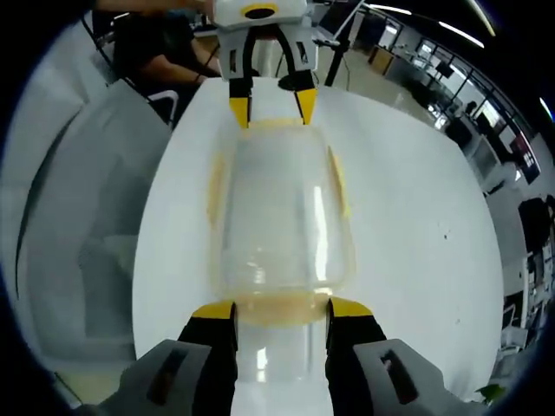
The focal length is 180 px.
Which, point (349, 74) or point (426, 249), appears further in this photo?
point (349, 74)

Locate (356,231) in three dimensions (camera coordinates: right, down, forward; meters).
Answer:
(0.116, 0.029, 0.263)

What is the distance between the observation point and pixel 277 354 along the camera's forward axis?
0.177m

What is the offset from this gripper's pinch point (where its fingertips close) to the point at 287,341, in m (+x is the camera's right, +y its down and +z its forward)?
(-0.003, 0.104, 0.058)

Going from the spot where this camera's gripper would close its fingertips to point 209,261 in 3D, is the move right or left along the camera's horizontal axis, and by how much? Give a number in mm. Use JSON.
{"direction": "left", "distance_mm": 101}

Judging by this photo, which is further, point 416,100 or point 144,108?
point 416,100

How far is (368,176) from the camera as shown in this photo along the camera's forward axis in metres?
0.318

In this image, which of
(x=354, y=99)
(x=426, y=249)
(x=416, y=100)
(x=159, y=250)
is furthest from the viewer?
(x=416, y=100)

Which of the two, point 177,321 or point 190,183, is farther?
point 190,183

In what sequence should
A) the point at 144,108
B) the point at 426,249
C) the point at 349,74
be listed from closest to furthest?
the point at 144,108 < the point at 426,249 < the point at 349,74

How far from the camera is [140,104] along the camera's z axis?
0.215m

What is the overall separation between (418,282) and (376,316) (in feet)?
0.368

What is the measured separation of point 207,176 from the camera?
265 millimetres

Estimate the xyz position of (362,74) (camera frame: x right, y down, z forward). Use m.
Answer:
(1.592, -2.722, 2.570)

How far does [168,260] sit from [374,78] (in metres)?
4.231

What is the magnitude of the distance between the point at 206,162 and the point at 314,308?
26.4 cm

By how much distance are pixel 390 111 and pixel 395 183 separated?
14.59 inches

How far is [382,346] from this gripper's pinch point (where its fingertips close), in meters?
0.083

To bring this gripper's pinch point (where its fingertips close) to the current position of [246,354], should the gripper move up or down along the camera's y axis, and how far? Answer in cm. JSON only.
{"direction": "down", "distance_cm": 11.7}

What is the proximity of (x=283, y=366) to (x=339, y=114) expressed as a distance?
514mm

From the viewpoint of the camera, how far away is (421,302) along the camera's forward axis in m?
0.226

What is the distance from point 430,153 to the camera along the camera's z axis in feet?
1.424

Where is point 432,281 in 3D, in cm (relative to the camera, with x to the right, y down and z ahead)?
(29.3, 13.3, 24.6)

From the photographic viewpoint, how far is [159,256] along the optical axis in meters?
0.203

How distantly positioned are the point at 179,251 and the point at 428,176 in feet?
1.905

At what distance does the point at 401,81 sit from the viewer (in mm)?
2719

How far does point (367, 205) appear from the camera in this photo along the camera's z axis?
28.8 cm
